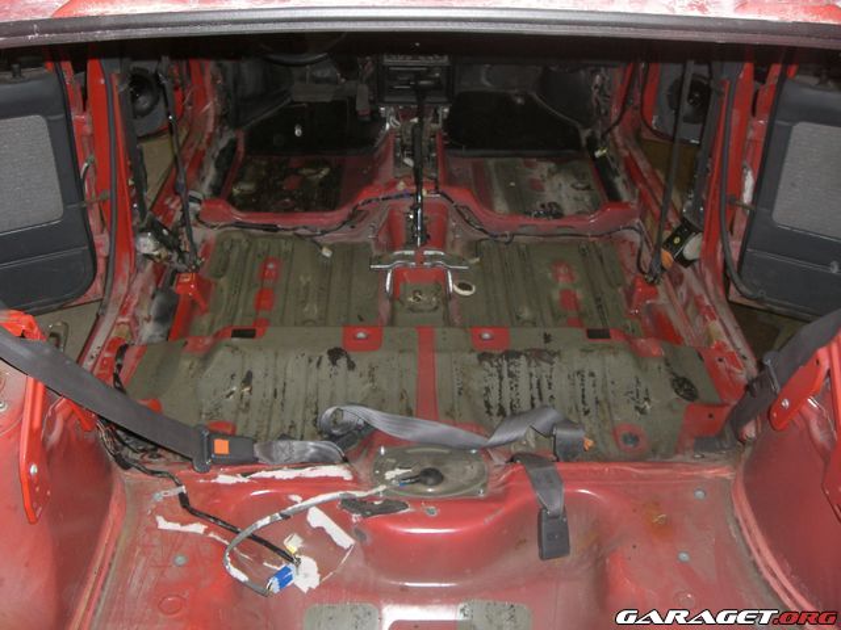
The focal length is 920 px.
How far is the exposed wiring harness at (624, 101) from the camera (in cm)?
282.0
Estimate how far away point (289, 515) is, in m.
1.355
